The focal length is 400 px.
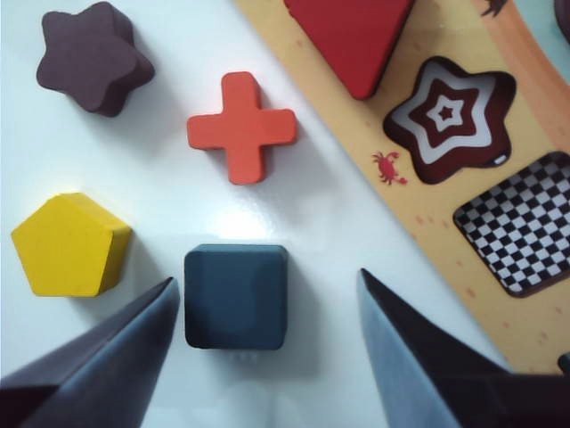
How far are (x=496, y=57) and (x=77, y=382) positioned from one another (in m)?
0.128

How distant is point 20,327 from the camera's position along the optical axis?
0.164 m

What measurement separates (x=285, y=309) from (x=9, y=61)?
0.138 metres

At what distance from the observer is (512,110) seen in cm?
11.8

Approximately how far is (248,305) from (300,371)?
0.038 metres

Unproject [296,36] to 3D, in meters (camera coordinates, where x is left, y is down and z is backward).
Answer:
(-0.002, -0.057, -0.131)

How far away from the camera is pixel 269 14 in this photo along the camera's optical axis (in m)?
0.132

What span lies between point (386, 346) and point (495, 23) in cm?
9.2

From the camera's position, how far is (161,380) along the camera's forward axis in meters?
0.162

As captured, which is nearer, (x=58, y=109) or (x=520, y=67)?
(x=520, y=67)

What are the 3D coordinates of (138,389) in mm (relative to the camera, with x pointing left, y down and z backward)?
(34, 40, -92)

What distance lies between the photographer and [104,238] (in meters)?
0.142

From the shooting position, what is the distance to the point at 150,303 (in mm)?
101

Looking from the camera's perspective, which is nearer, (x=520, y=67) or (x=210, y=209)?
(x=520, y=67)

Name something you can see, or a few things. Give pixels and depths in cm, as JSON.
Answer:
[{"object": "cube", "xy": [236, 297], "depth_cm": 14.0}, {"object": "yellow pentagon", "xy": [70, 243], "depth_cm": 14.3}, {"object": "white table", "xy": [294, 224], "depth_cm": 14.9}]

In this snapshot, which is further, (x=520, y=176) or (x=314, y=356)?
(x=314, y=356)

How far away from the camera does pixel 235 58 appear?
14.3 cm

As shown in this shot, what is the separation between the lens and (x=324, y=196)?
0.480 ft
